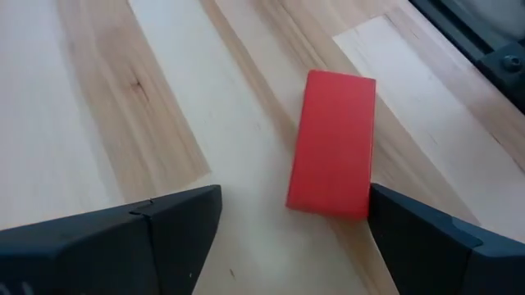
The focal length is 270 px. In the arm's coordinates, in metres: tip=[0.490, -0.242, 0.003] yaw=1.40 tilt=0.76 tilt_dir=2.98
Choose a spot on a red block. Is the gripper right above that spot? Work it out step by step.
Red block: at (333, 143)
Going straight down, the gripper lands at: (289, 196)
Error right in the image ≈ 0.016 m
Error up in the image ≈ 0.017 m
Image right, in the arm's axes = (cos(yaw), sin(yaw)) = (cos(1.40), sin(1.40)) = (0.170, 0.985)
Image up, in the arm's axes = (-sin(yaw), cos(yaw)) = (-0.985, 0.170)
Move = error right × image right + error up × image up = 0.016 × (0.170, 0.985) + 0.017 × (-0.985, 0.170) = (-0.014, 0.019) m
Target = tip + move = (0.490, -0.242) + (-0.014, 0.019) = (0.476, -0.223) m
Distance to move = √((-0.014)² + 0.019²) = 0.024 m
Lined up (within 0.02 m)? 0.024 ≥ 0.02, so no
